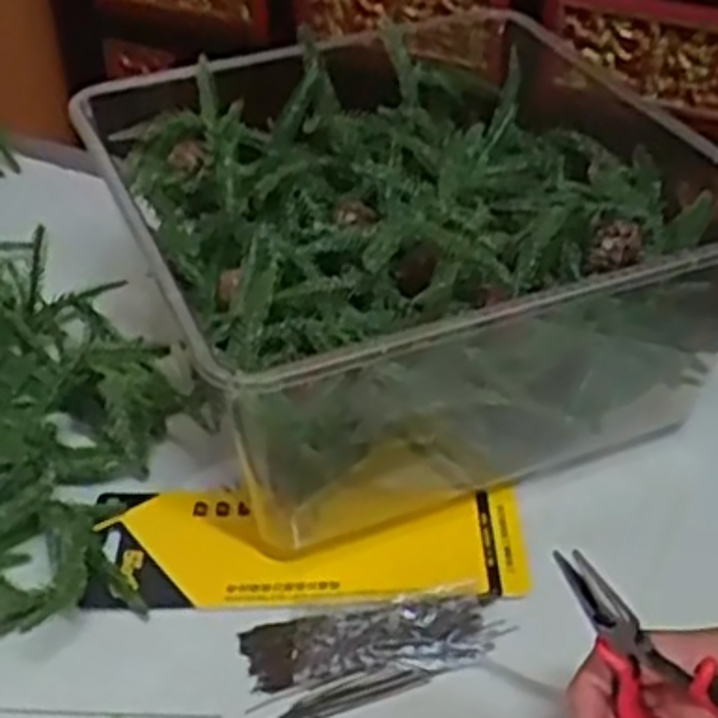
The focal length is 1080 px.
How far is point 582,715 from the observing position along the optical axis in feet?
1.393

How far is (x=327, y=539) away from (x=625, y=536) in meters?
0.161

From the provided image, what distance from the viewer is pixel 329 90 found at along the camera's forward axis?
68.5 centimetres

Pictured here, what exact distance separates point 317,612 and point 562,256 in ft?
0.753

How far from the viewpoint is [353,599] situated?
0.517 metres

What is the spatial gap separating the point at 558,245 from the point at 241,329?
0.181 meters

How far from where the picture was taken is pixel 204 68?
0.655 metres

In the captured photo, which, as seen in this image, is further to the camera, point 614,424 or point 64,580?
point 614,424

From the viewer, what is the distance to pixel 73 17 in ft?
4.355

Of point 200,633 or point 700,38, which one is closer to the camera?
point 200,633

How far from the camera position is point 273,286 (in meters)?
0.543

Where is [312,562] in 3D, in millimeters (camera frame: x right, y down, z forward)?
(-23, 102, 538)

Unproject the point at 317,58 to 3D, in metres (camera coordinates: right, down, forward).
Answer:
(-0.024, -0.178, 0.650)

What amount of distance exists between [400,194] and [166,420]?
0.184 meters

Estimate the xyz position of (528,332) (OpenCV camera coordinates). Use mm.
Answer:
(80, -12, 513)

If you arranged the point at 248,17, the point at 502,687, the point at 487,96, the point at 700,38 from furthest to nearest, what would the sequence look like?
1. the point at 248,17
2. the point at 700,38
3. the point at 487,96
4. the point at 502,687

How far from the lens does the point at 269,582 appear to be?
0.534 metres

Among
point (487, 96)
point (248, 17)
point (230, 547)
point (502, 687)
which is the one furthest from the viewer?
point (248, 17)

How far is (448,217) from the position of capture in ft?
1.843

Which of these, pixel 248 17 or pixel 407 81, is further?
pixel 248 17

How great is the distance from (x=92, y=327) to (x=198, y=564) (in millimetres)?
179

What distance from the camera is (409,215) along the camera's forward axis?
0.564 m

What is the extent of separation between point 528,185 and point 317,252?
151 millimetres
